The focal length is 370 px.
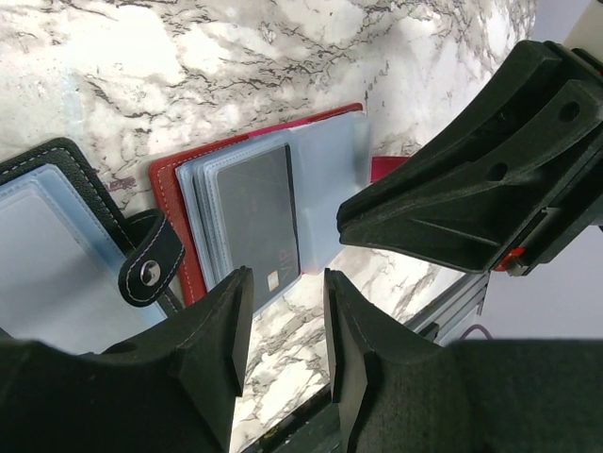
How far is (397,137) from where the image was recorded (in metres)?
0.314

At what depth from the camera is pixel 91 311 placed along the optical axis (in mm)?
150

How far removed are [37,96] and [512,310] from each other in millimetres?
721

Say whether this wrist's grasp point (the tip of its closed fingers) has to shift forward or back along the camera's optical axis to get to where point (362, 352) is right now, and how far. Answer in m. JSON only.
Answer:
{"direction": "back", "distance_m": 0.081}

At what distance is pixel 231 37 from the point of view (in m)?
0.174

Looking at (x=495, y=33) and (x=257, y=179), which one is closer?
(x=257, y=179)

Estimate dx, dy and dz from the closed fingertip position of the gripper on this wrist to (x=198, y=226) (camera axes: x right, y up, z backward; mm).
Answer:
(-44, 21, -26)

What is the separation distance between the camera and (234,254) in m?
0.187

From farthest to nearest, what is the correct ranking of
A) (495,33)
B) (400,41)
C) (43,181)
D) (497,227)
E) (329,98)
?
(495,33) > (400,41) > (329,98) > (497,227) > (43,181)

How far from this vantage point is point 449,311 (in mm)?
567

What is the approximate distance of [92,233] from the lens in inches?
5.62

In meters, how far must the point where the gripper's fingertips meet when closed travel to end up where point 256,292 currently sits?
0.064

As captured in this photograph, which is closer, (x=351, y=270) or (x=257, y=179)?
(x=257, y=179)

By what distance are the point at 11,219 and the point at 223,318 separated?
0.084 meters

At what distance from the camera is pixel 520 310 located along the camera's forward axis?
25.22 inches

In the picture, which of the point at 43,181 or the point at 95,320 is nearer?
the point at 43,181

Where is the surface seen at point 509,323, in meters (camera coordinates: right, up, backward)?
(0.368, -0.165, -0.659)

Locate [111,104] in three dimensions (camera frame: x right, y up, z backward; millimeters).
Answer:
(-76, 50, -144)

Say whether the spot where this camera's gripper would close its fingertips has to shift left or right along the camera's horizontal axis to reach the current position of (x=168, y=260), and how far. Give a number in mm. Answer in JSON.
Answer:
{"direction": "left", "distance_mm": 49}

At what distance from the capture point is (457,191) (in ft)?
0.546

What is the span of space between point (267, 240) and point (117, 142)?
0.290 ft

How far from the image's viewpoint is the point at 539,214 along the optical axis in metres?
0.168

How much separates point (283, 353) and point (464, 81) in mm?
329

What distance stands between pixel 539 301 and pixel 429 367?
69.7 centimetres

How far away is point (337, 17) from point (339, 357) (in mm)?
205

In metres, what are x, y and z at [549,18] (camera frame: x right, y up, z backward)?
(0.342, 0.296, -0.510)

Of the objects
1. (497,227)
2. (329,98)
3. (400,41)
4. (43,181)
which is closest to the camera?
(43,181)
